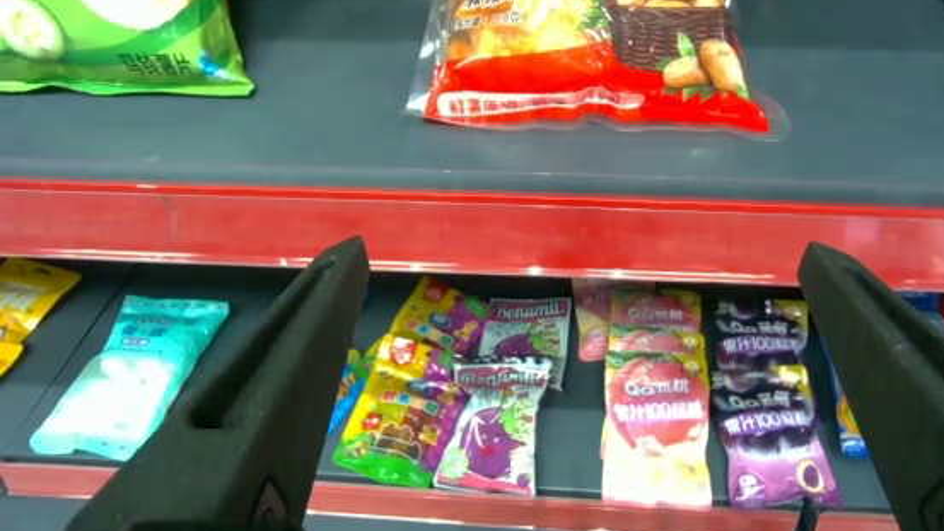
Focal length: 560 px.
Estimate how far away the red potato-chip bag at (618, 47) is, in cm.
29.1
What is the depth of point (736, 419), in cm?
62.1
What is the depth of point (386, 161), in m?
0.275
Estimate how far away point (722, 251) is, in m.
0.268
